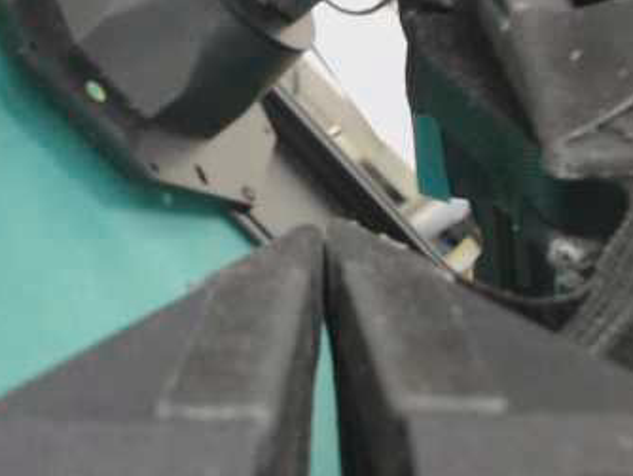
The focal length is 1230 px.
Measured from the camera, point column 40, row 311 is 48.3 cm away.
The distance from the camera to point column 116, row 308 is 52.6 cm.
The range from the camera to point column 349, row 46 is 110.6 cm.
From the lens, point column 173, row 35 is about 57.6 cm away.
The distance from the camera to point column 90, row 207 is 55.2 cm.
